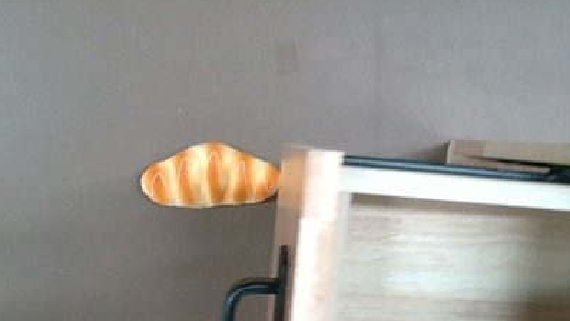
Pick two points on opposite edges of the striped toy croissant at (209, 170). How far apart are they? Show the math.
Real span ≈ 6.1 cm
Opposite edges: (209, 144), (209, 207)
Span in pixels = 207 - 144 = 63 px
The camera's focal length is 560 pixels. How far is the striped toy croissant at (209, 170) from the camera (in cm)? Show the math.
Distance from the camera = focal length · real span / span in pixels = 560 · 6.1 / 63 = 54.2 cm
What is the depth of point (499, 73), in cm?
57.7
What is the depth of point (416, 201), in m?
0.369
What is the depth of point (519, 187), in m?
0.307
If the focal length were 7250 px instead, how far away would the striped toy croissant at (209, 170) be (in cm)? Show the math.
Distance from the camera = focal length · real span / span in pixels = 7250 · 6.1 / 63 = 702.0 cm
